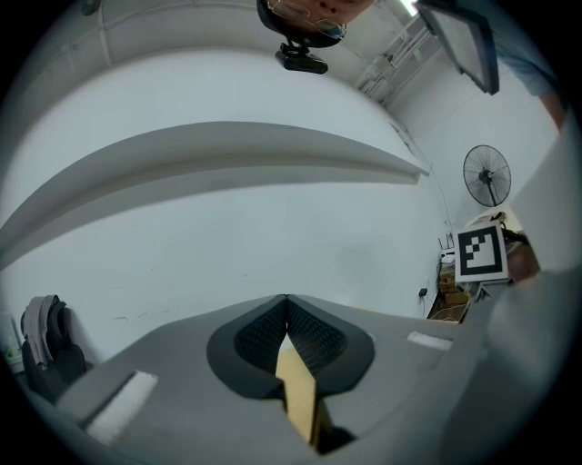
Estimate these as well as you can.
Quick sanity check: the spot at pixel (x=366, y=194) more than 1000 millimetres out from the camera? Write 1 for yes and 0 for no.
0
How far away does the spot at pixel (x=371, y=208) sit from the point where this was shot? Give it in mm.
Close to 767 millimetres.
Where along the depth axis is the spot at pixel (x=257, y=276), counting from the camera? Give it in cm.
I'd estimate 42.3 centimetres.
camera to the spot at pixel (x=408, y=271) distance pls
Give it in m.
It's roughly 0.779 metres from the lens.
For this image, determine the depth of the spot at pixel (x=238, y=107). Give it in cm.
38.8 centimetres, roughly.
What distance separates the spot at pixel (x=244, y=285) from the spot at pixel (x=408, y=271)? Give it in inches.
approx 42.0 inches
